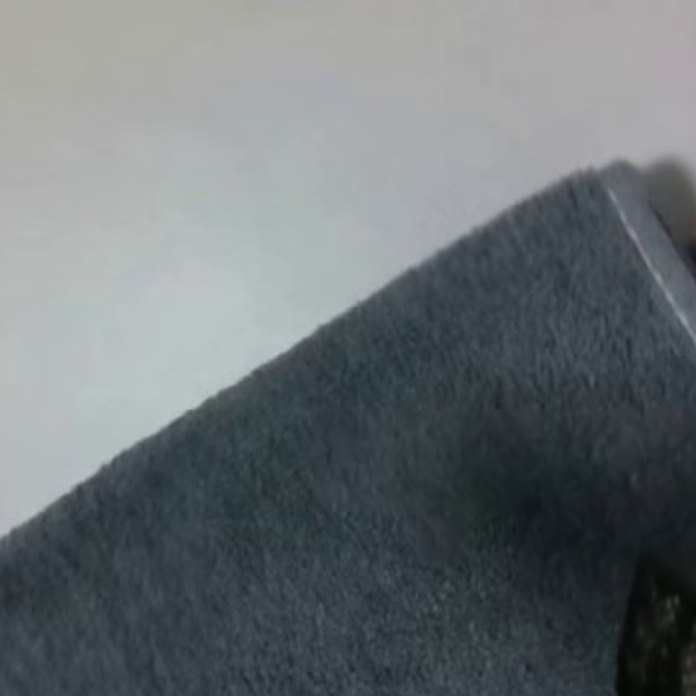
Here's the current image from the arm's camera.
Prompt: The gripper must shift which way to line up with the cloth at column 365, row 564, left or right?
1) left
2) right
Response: 2) right

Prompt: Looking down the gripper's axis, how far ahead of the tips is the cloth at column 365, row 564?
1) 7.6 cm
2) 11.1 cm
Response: 1) 7.6 cm

